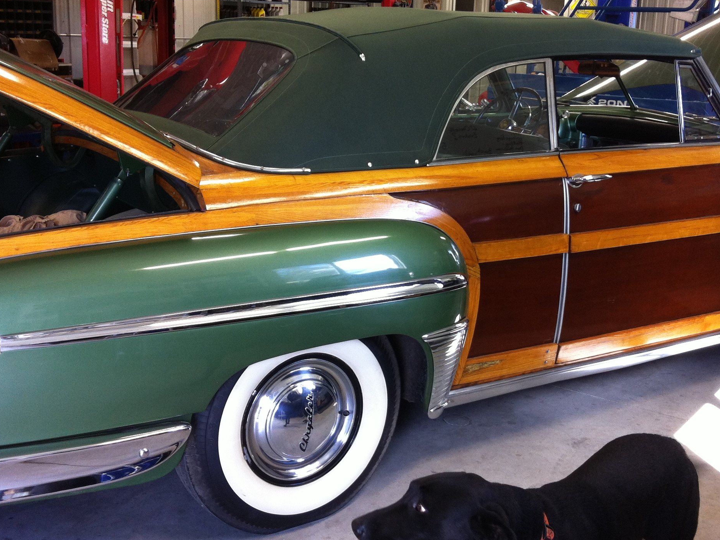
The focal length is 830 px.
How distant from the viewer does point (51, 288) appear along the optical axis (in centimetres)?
205

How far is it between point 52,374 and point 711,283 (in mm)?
2689

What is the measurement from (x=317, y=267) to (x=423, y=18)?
1.23 m

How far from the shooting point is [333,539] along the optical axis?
265 centimetres

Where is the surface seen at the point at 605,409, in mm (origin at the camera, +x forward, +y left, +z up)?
(3601, -1071, -610)

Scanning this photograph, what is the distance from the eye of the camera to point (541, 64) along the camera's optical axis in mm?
3042

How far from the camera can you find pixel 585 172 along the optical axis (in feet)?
10.1

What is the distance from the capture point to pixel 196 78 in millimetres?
3201

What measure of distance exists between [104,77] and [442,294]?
2.30m

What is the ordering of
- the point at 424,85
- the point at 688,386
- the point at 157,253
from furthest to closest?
1. the point at 688,386
2. the point at 424,85
3. the point at 157,253

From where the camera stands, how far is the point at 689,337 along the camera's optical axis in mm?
3543

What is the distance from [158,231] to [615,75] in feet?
7.43

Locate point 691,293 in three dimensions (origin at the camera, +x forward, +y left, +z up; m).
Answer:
(3.46, -1.40, -0.10)

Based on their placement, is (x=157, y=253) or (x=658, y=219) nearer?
(x=157, y=253)

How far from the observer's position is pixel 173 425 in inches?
90.0

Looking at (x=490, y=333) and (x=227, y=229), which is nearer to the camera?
(x=227, y=229)

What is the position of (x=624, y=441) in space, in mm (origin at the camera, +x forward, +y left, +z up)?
(2127, -683, -443)

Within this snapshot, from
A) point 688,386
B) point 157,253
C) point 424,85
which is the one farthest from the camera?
point 688,386

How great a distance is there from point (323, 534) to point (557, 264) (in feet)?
4.09

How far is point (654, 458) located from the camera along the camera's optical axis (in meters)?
2.03

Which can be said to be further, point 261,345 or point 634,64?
point 634,64

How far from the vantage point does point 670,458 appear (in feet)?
6.72

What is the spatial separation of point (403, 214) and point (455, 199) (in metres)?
0.22
